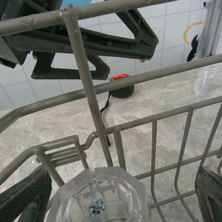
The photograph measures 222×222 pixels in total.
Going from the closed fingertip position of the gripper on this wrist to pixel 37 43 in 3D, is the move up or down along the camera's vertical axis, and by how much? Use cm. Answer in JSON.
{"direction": "up", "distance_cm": 6.5}

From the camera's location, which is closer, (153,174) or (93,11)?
(93,11)

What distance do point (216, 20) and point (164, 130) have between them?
0.377m

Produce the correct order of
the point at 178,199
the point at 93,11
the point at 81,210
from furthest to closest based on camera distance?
the point at 178,199
the point at 81,210
the point at 93,11

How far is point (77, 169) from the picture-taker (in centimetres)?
28.8

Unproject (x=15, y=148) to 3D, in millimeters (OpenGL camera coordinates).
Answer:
(-175, -69, -338)

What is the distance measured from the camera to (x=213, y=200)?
7.6cm

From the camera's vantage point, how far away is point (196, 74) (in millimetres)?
450

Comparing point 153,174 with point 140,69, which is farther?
point 140,69

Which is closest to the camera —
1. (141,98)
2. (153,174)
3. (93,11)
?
(93,11)

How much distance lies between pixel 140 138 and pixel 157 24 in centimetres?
32.5

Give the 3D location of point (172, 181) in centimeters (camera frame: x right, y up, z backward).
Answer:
(8.7, -10.1, -25.3)

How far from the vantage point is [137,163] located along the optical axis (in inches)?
11.12

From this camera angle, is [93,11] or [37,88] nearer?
[93,11]

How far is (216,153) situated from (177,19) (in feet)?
1.365

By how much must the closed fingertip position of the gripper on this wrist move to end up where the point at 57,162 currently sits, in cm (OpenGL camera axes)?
(-4.6, -0.3, -4.1)

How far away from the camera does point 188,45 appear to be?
1.774 ft

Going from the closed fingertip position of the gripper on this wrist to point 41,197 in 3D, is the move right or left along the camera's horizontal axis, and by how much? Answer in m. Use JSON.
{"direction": "left", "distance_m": 0.039}

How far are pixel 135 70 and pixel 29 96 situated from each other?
1.013 ft

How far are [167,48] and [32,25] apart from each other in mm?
521

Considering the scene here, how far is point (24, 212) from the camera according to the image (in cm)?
8.2

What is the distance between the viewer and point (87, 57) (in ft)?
0.644

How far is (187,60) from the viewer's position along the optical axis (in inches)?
22.68

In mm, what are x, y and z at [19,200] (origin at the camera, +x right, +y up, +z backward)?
(-35, -34, -69)

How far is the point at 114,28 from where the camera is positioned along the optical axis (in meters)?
0.448

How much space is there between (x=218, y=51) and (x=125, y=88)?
352 millimetres

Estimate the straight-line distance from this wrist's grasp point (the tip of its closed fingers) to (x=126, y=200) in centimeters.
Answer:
2.8
